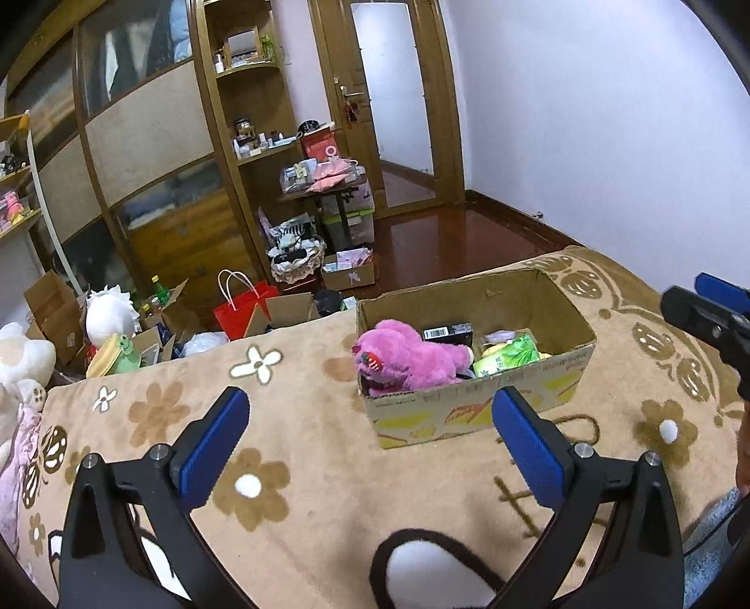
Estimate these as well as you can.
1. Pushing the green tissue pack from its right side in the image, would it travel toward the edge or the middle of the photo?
the middle
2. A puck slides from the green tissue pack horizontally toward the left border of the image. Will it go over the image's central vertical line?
yes
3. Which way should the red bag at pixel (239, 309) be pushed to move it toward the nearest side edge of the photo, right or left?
left
